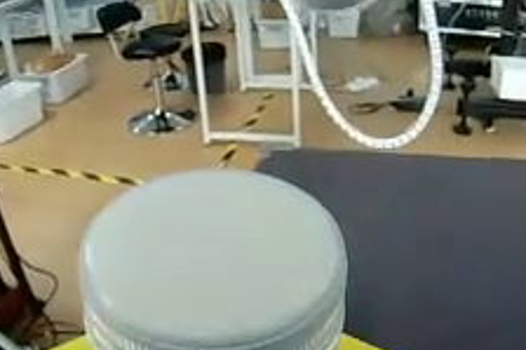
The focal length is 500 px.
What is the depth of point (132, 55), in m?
2.394
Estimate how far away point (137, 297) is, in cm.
7.2
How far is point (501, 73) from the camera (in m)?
2.148
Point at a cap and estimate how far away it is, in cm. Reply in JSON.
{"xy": [214, 268], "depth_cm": 7.7}
